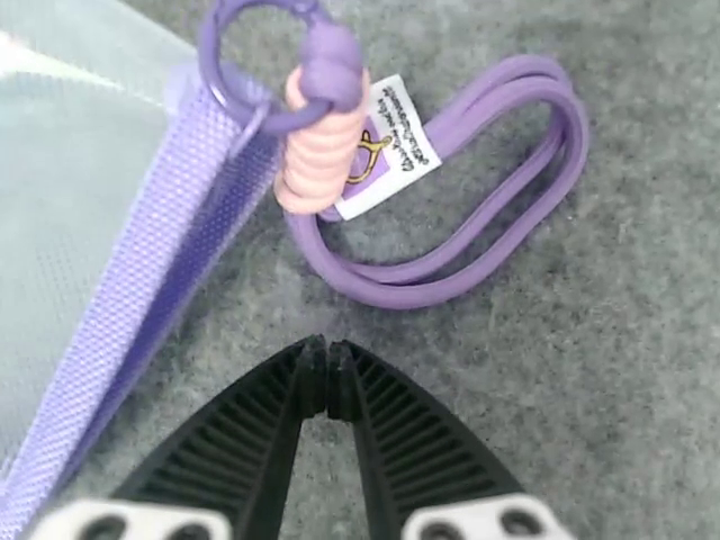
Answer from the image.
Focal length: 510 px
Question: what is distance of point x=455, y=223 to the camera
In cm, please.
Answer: 13.6

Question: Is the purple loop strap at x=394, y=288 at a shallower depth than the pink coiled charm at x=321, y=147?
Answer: No

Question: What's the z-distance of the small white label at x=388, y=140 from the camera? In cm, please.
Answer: 12.7

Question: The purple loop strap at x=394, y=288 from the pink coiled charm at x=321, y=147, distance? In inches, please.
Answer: 1.8

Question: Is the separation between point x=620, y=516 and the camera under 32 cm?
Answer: Yes

